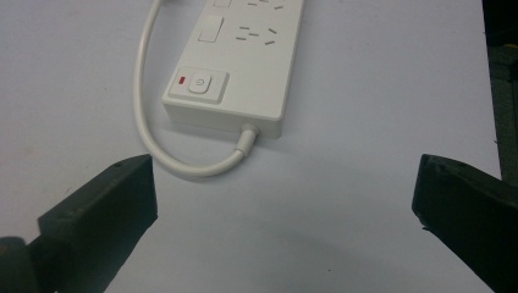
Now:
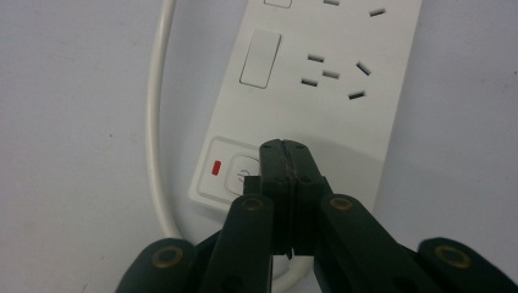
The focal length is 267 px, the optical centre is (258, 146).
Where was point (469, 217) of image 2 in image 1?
[354, 118]
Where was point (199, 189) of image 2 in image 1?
[170, 92]
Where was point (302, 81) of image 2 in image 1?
[236, 38]
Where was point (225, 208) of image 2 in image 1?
[187, 102]
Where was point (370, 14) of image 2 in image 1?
[275, 8]
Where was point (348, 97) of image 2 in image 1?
[264, 44]
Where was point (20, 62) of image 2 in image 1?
[42, 52]
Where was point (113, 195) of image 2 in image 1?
[101, 124]
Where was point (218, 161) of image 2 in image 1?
[183, 77]
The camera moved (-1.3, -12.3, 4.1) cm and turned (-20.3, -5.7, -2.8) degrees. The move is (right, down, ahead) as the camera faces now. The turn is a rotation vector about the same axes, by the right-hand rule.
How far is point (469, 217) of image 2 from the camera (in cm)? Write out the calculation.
In image 1: (354, 118)
Lens distortion: small
Without the rotation = (354, 118) rotated by (20.3, 5.7, 2.8) degrees = (402, 17)
Shift in y = 17 − 217 = -200 px
Pixels from centre = 17 − 146 = -129 px
Depth = (focal length × move down − pixels from centre × move ahead) ÷ shift = (267 × (-12.3) − (-129) × 4.1) ÷ (-200) = (-3284.1 − (-528.9)) ÷ (-200) = -2755.2 ÷ (-200) = 13.8 cm
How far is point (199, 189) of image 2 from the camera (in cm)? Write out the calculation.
In image 1: (170, 92)
Lens distortion: small
Without the rotation = (170, 92) rotated by (20.3, 5.7, 2.8) degrees = (193, -20)
Shift in y = -20 − 189 = -209 px
Pixels from centre = -20 − 146 = -166 px
Depth = (focal length × move down − pixels from centre × move ahead) ÷ shift = (267 × (-12.3) − (-166) × 4.1) ÷ (-209) = (-3284.1 − (-680.6)) ÷ (-209) = -2603.5 ÷ (-209) = 12.5 cm
